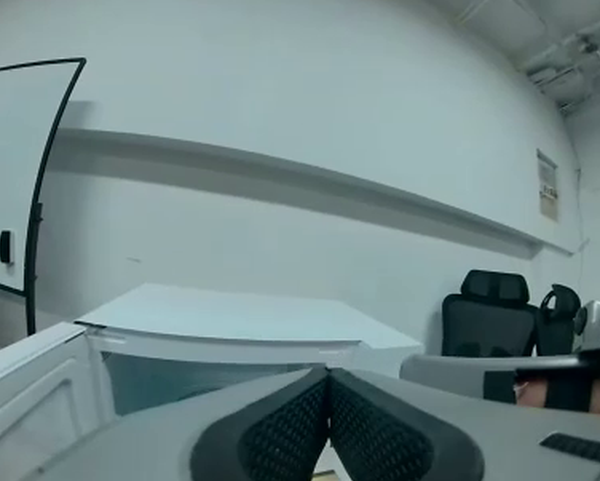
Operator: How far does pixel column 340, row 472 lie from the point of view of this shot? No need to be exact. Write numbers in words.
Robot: Twenty-nine centimetres.
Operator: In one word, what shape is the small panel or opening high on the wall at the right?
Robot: Rectangular
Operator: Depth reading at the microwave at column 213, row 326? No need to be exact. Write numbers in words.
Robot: Twenty-eight centimetres.
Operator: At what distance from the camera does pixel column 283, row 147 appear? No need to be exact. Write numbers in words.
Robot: Ninety-three centimetres.
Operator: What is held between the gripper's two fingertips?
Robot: Nothing
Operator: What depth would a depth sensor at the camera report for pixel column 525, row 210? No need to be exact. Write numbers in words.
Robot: One hundred twenty-four centimetres.
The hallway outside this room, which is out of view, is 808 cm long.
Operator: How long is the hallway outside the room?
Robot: 808 cm
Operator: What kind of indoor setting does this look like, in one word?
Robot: Office
